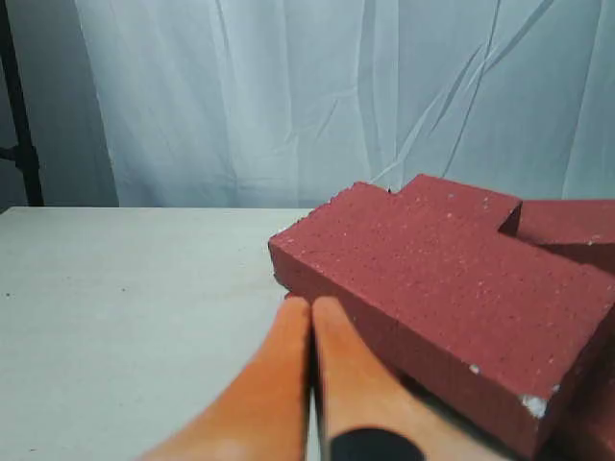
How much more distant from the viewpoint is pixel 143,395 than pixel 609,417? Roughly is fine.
0.06 m.
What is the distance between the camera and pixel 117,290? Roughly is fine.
0.50 m.
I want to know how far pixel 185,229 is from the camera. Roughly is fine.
0.63 m.
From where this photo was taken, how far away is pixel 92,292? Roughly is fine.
0.50 m.
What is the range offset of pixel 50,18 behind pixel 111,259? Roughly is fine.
0.09 m.
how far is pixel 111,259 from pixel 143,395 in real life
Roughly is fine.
0.23 m.
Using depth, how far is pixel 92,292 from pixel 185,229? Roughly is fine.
0.16 m.
